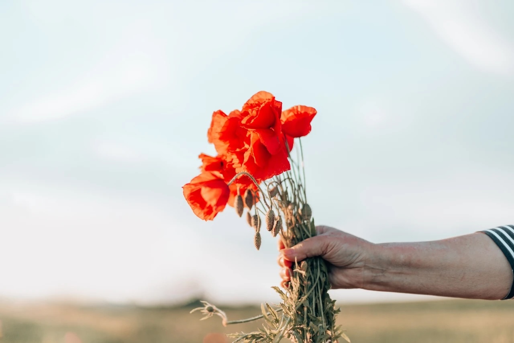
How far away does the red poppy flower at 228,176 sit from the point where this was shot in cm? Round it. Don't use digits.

Seventy-nine centimetres.

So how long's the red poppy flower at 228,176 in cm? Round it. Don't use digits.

Nine centimetres.

